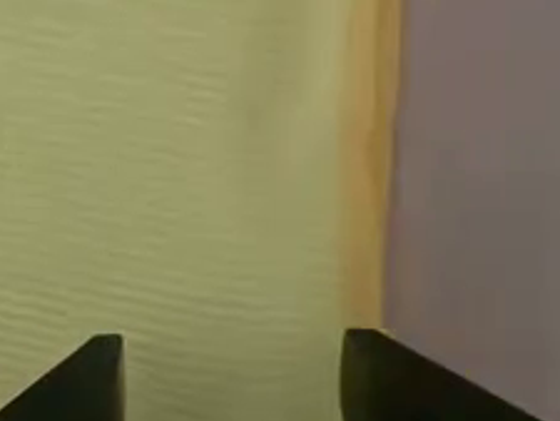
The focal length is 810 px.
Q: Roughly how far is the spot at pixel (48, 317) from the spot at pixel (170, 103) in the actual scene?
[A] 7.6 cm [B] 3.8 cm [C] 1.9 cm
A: B
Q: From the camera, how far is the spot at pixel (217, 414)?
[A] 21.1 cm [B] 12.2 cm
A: B
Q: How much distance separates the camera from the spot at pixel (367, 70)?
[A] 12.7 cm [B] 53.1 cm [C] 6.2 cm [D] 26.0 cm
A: A
